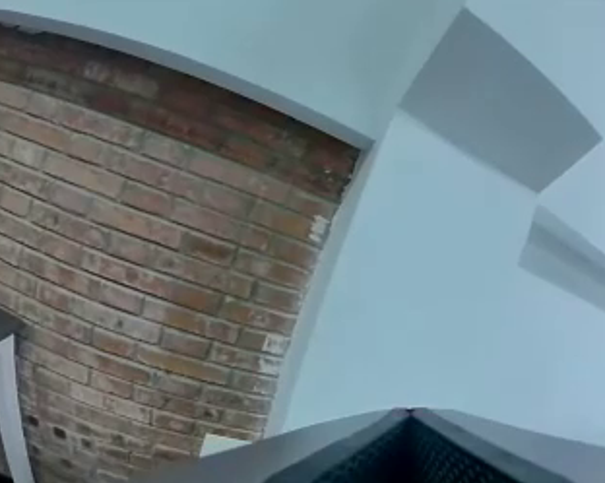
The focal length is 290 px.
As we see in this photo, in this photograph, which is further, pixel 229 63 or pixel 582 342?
pixel 582 342

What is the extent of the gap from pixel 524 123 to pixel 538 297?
63.1 cm

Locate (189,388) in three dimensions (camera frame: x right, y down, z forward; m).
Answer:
(-0.306, 0.360, 0.720)

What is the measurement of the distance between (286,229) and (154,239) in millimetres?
301

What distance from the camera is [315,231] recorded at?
28.12 inches

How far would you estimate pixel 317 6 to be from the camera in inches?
20.69

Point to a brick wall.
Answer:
[78, 222]

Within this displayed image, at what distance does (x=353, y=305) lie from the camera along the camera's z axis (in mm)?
536

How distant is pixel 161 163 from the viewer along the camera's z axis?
2.204 ft

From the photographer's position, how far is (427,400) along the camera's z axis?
563 mm

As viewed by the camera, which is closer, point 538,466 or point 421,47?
point 538,466

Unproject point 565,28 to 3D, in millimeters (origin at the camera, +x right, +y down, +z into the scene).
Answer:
(461, -448, 356)

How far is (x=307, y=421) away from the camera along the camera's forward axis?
0.55 meters

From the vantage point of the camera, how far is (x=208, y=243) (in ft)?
2.29

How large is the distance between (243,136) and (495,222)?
0.59 m

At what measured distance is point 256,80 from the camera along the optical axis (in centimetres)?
53.3

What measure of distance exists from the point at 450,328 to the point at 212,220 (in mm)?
581

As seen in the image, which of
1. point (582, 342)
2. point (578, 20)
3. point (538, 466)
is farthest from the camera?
point (582, 342)
